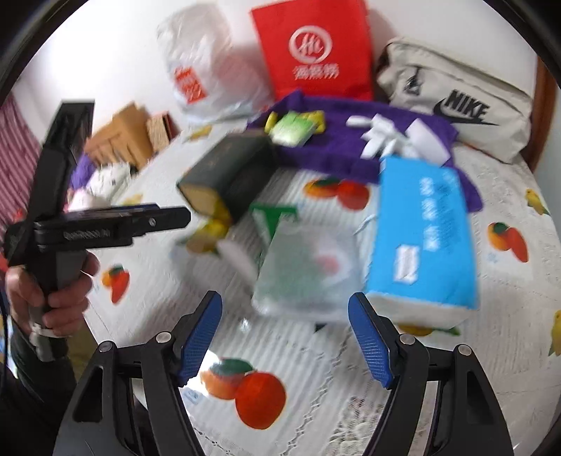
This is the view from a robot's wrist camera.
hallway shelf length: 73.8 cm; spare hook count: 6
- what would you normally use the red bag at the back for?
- carrying shopping
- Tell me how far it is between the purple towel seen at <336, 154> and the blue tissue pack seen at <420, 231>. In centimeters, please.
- 14.9 centimeters
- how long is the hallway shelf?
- the hallway shelf is 73.8 cm long.
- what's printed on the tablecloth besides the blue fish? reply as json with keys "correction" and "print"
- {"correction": "there are no blue fish on the tablecloth", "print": "red and yellow fruit with green leaves"}
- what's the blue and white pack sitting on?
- it's on the table, which has a fruit-patterned cover.
